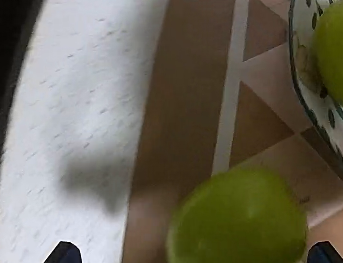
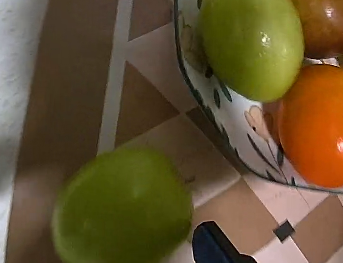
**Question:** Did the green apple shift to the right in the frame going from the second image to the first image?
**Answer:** yes

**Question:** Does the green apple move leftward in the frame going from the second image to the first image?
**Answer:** no

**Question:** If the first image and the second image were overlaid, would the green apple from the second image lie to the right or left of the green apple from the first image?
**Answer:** left

